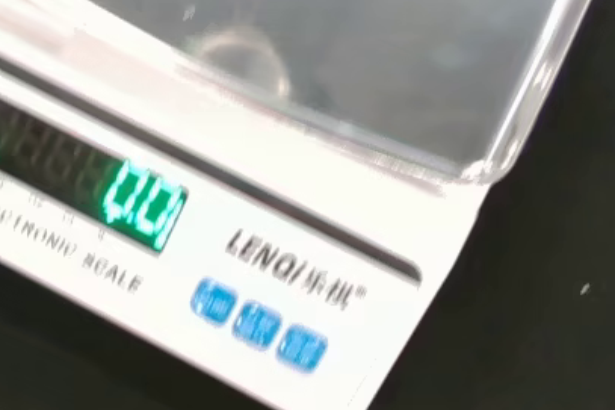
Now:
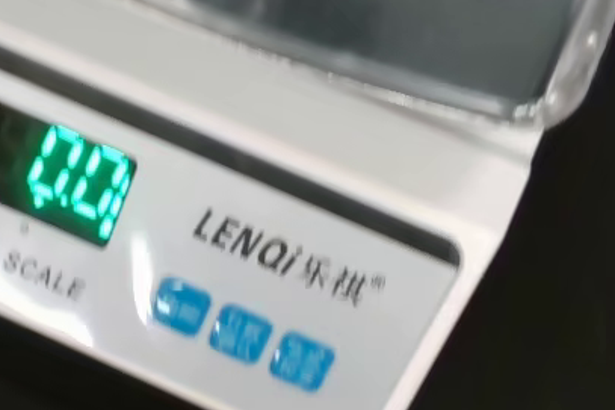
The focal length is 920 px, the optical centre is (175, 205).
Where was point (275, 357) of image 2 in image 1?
[282, 344]
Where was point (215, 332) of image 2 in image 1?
[238, 322]
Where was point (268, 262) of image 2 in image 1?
[280, 272]
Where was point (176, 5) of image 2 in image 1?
[225, 82]
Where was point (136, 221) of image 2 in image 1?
[185, 235]
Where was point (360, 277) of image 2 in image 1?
[348, 287]
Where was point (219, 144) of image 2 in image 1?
[250, 183]
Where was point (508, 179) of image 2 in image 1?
[459, 223]
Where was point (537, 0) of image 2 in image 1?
[484, 95]
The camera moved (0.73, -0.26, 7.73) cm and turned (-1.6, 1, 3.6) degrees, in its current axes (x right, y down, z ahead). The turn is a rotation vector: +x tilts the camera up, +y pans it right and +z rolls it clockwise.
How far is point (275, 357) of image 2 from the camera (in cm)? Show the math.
In image 1: (282, 344)
Lens distortion: small
With the camera's turn undone = (282, 344) rotated by (1.6, -1, -3.6) degrees = (273, 311)
Shift in y = 311 - 357 = -46 px
Pixels from centre = 311 - 205 = 106 px
Depth = (focal length · move down - pixels from centre · move ahead) / shift = (920 · (-0.26) - 106 · 7.73) / (-46) = (-239.2 - 819.38) / (-46) = -1058.58 / (-46) = 23.0 cm
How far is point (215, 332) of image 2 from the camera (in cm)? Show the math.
In image 1: (238, 322)
Lens distortion: small
With the camera's turn undone = (238, 322) rotated by (1.6, -1, -3.6) degrees = (228, 292)
Shift in y = 292 - 332 = -40 px
Pixels from centre = 292 - 205 = 87 px
Depth = (focal length · move down - pixels from centre · move ahead) / shift = (920 · (-0.26) - 87 · 7.73) / (-40) = (-239.2 - 672.51) / (-40) = -911.71 / (-40) = 22.8 cm
